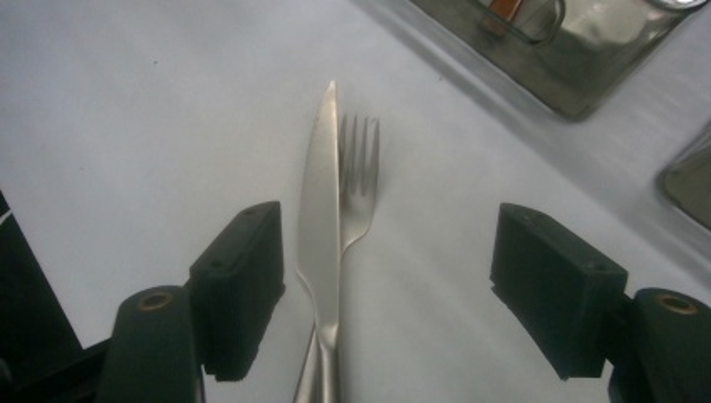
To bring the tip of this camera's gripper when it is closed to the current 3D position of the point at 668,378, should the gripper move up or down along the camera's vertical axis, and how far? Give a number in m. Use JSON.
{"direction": "down", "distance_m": 0.018}

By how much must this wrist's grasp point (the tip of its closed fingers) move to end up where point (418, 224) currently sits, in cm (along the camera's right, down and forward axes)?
(2.3, 0.5, 7.1)

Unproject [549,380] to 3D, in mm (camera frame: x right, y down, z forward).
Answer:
(84, 78, 158)

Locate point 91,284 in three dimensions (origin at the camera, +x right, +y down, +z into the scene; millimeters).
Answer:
(-145, 45, 199)

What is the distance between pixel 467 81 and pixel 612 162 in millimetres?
83

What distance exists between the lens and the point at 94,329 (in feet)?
0.627

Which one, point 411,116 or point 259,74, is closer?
point 411,116

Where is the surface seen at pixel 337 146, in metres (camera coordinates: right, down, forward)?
(-0.009, -0.027, 0.181)

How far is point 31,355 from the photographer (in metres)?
0.192

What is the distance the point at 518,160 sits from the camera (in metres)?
0.185

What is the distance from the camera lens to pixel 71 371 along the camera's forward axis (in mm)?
186

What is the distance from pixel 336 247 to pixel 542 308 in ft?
0.338

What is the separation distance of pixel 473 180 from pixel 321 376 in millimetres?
120

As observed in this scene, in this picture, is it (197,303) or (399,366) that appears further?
(399,366)

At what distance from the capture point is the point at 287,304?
0.595 ft

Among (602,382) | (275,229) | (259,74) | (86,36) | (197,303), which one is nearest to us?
(197,303)

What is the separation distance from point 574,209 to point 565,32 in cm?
8.0

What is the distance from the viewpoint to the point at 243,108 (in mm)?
215

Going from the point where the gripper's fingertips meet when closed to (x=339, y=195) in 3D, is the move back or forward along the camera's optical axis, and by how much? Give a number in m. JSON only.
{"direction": "forward", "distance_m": 0.064}

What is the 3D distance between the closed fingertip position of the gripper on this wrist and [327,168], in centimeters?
7.3

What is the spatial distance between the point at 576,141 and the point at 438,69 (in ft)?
0.266

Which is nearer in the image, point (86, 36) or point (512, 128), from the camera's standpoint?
point (512, 128)

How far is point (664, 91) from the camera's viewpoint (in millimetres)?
184

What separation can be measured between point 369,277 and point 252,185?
0.268ft

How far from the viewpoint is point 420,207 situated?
7.29 inches

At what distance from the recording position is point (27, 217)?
0.216m

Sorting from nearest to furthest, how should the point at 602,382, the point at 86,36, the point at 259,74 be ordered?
the point at 602,382 → the point at 259,74 → the point at 86,36
